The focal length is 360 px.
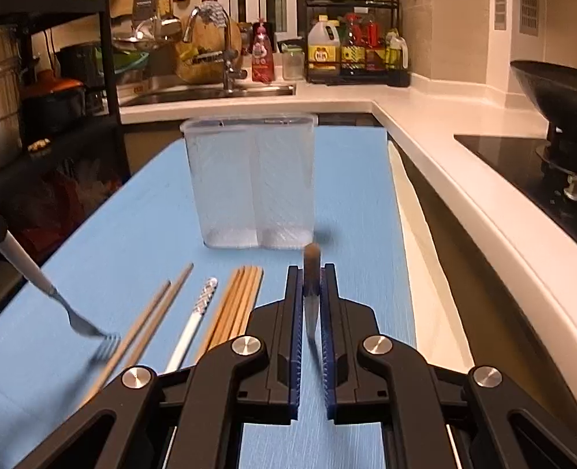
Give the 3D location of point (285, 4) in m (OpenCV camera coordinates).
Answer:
(-0.029, -1.046, 1.380)

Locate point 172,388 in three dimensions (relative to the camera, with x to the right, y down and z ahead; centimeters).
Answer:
(-2.8, 3.7, 7.6)

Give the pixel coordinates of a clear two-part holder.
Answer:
(250, 183)

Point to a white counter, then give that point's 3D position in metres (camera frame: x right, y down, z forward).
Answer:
(484, 206), at (0.238, -0.029, 0.385)

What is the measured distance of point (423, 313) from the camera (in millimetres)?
323

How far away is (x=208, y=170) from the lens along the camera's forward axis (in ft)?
1.289

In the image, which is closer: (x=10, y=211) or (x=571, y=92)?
(x=571, y=92)

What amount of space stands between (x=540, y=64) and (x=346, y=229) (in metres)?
0.580

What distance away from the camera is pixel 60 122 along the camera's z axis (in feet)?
2.616

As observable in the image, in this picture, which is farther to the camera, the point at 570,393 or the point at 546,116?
the point at 546,116

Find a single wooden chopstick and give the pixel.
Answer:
(311, 275)

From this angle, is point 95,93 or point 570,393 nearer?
point 570,393

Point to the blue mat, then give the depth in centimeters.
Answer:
(126, 229), 48.3 centimeters

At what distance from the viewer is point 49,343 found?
0.291 m

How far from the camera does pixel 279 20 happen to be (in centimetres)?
142.1

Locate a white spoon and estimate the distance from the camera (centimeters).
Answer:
[192, 324], 32.2 centimeters

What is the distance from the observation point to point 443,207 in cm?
50.1

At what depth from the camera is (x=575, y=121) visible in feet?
1.288

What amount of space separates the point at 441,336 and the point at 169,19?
1.577 meters

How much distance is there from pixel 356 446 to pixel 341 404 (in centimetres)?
18.7

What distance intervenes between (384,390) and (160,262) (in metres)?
0.388

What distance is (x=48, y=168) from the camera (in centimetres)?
68.4
